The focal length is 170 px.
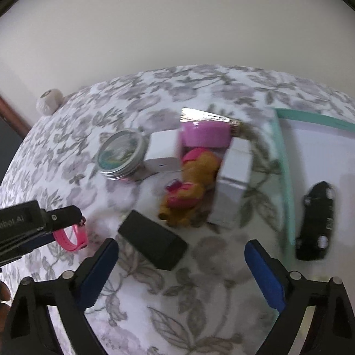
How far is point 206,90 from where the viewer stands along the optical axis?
257 millimetres

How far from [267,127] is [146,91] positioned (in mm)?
239

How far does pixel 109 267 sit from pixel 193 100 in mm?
251

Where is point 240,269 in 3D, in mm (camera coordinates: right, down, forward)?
(56, 80, 125)

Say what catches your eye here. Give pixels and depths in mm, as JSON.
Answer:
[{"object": "black power adapter", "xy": [154, 243], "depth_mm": 118}, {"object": "white charger cube", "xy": [162, 153], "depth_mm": 177}, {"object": "white block", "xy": [231, 185], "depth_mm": 112}, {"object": "round tin", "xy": [121, 154], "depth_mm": 189}, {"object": "black toy car", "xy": [316, 221], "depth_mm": 100}, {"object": "gold patterned bar", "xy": [204, 116], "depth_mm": 203}]

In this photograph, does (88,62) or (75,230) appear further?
(88,62)

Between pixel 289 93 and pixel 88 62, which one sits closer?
pixel 289 93

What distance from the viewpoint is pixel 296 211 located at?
0.131 m

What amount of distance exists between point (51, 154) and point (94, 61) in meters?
0.340

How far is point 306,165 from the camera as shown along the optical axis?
0.149m

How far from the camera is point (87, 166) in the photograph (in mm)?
245

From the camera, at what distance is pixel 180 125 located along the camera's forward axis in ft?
0.746

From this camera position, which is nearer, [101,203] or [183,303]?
[183,303]

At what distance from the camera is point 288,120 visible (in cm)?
16.9

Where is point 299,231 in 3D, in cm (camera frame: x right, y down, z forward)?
(11.4, 4.8, 12.1)

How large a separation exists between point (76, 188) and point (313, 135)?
350 millimetres

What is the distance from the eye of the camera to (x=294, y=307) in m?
0.038

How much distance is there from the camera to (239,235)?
0.460 feet
